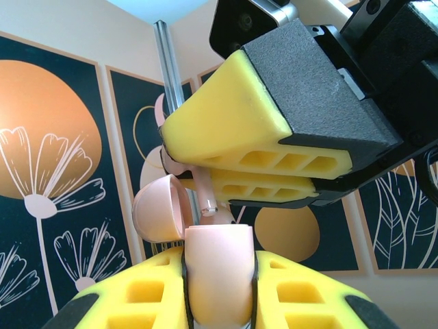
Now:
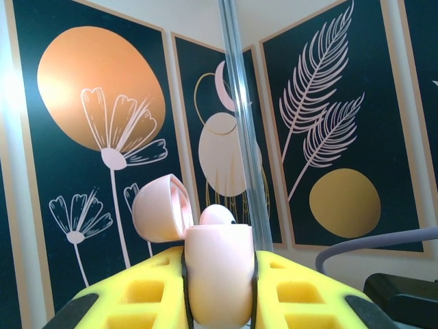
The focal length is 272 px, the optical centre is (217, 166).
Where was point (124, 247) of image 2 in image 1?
[55, 308]
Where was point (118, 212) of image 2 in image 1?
[46, 268]
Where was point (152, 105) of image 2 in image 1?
[87, 142]
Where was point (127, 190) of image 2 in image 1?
[58, 240]
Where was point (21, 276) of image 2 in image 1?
out of view
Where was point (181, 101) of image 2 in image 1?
[118, 137]
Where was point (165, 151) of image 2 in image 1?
[102, 191]
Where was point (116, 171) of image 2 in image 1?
[43, 220]
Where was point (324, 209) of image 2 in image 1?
[269, 236]
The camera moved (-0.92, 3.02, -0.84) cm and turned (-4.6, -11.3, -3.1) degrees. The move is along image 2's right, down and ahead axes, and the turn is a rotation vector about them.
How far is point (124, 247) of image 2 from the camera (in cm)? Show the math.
Same point in image 1: (55, 308)
Lens distortion: small
Corrected for the turn = (55, 308) rotated by (4.6, 11.3, 3.1) degrees = (119, 264)
Parallax in y = 264 - 247 = 17 px
Pixels from centre = 264 - 166 = 98 px
Depth = (focal length × move down - pixels from centre × move ahead) / parallax = (272 × 3.02 - 98 × (-0.84)) / 17 = (821.44 - (-82.32)) / 17 = 903.76 / 17 = 53.2 cm
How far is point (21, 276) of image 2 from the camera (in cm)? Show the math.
Same point in image 1: out of view, so can't triangulate
Estimated depth ≈ 40.5 cm
